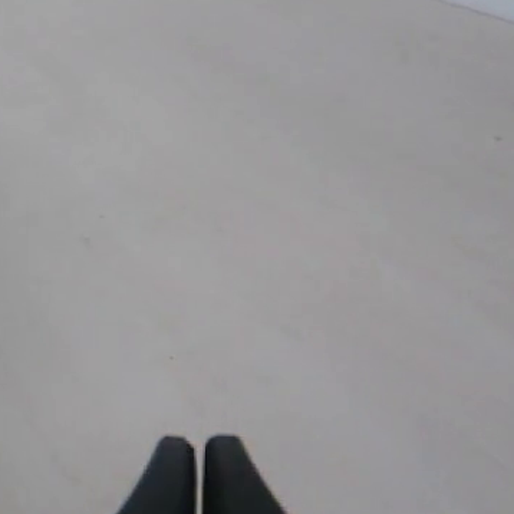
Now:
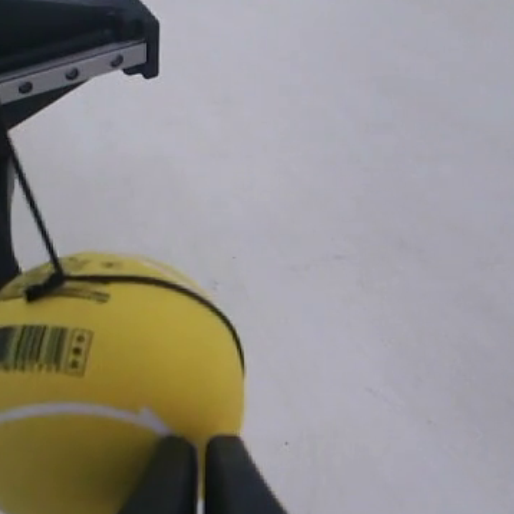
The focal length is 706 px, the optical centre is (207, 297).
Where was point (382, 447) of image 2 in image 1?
[253, 352]
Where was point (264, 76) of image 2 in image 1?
[108, 59]
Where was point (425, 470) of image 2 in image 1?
[288, 363]
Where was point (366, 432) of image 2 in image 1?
[239, 343]
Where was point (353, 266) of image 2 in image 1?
[212, 217]
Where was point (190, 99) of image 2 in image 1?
[39, 81]
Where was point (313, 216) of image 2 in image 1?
[171, 178]
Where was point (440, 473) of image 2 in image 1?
[299, 364]
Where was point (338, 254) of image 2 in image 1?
[197, 208]
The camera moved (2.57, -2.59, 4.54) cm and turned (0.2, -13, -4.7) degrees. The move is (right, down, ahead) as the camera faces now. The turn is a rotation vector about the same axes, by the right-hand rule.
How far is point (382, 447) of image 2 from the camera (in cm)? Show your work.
Match in image 1: (253, 352)
Lens distortion: small
Corrected for the turn = (253, 352) rotated by (-0.2, 13, 4.7) degrees = (414, 367)
Parallax in y = 367 - 447 = -80 px
Pixels from centre = 367 - 297 = 70 px
Depth = (focal length * move down - pixels from centre * move ahead) / parallax = (706 * (-2.59) - 70 * 4.54) / (-80) = (-1828.54 - 317.8) / (-80) = -2146.34 / (-80) = 26.8 cm
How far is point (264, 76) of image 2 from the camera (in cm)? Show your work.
Match in image 1: (108, 59)
Lens distortion: small
Corrected for the turn = (108, 59) rotated by (-0.2, 13, 4.7) degrees = (289, 62)
Parallax in x = 289 - 264 = 25 px
Pixels from centre = 289 - 207 = 82 px
Depth = (focal length * move right - pixels from centre * move ahead) / parallax = (706 * 2.57 - 82 * 4.54) / 25 = (1814.42 - 372.28) / 25 = 1442.14 / 25 = 57.7 cm
